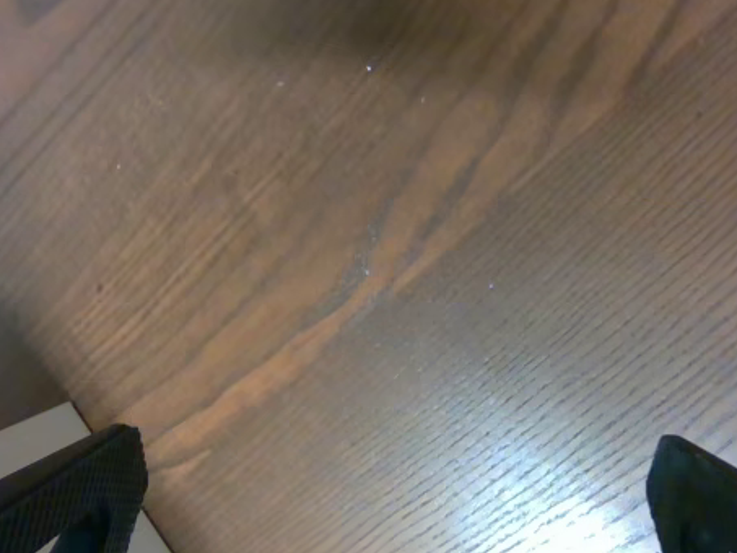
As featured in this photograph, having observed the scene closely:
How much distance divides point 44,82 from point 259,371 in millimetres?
205

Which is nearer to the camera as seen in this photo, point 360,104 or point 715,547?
point 715,547

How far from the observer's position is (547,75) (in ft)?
0.760

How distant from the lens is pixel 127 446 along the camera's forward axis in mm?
92

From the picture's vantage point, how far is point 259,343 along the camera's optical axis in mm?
285

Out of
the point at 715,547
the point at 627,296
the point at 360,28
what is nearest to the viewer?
the point at 715,547

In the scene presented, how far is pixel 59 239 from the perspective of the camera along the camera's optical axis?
31.3 cm

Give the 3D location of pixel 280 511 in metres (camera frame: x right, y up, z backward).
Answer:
(-0.048, -0.130, -0.292)

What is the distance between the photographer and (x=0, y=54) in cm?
31.1

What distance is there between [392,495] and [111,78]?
0.270m

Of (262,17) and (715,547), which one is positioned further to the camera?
(262,17)

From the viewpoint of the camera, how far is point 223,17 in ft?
0.890

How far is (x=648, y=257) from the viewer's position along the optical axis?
0.228 m

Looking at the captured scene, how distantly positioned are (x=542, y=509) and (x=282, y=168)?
213 mm

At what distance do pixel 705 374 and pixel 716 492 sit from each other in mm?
184

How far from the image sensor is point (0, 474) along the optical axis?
0.266 meters

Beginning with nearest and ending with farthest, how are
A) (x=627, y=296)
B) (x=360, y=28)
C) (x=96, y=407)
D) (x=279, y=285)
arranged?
1. (x=627, y=296)
2. (x=360, y=28)
3. (x=279, y=285)
4. (x=96, y=407)

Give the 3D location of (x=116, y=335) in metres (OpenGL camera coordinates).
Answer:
(-0.146, -0.034, -0.310)

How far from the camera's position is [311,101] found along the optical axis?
0.263 m

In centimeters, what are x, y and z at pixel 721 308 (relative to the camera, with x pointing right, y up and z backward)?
(15.3, -1.4, -22.2)

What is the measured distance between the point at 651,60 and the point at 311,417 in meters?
0.233

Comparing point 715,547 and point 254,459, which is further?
point 254,459

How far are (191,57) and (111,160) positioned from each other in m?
0.073
